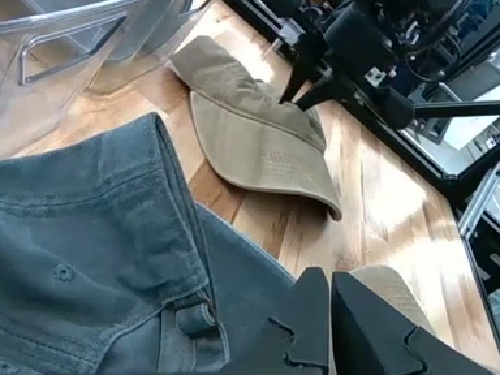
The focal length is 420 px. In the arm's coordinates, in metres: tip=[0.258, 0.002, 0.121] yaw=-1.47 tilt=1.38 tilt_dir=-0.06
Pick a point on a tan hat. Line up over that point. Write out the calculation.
Tan hat: pixel (262, 138)
Going straight down, the gripper lands: below the picture
Gap right in the picture ≈ 0.015 m
Gap up in the picture ≈ 0.300 m
Picture right, in the arm's axes = (cos(yaw), sin(yaw)) = (cos(-1.47), sin(-1.47)) = (0.101, -0.995)
Picture up, in the arm's axes = (-sin(yaw), cos(yaw)) = (0.995, 0.101)
Move = gap right · picture right + gap up · picture up = 0.015 · (0.101, -0.995) + 0.300 · (0.995, 0.101) = (0.300, 0.015) m
New position = tip + move = (0.258, 0.002) + (0.300, 0.015) = (0.558, 0.017) m
Length of the move = √(0.300² + 0.015²) = 0.300 m
Already lined up (within 0.02 m)? 0.300 ≥ 0.02, so no
